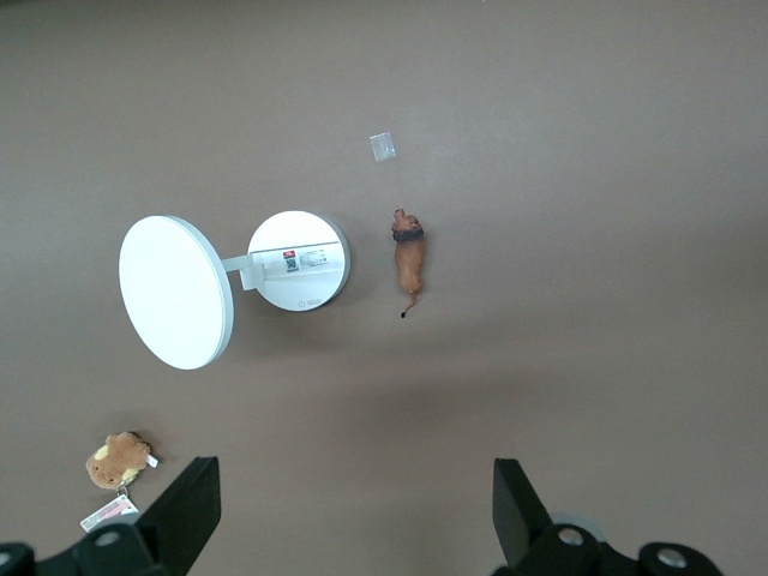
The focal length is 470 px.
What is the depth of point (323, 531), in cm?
62.1
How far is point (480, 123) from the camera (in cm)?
53.1
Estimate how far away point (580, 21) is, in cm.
50.5
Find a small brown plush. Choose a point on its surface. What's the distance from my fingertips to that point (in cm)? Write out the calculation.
Where the fingertips would meet: at (358, 469), depth: about 16.4 cm
Small brown plush: at (118, 461), depth: about 60.8 cm
Ahead = object depth - fingertip depth = 60.8 - 16.4 = 44.4 cm
Right of the fingertips: about -34.5 cm
Down from the fingertips: about 16.0 cm
Distance = sqrt(ahead^2 + right^2 + down^2) = sqrt(44.4^2 + (-34.5)^2 + 16.0^2) = 58.5 cm
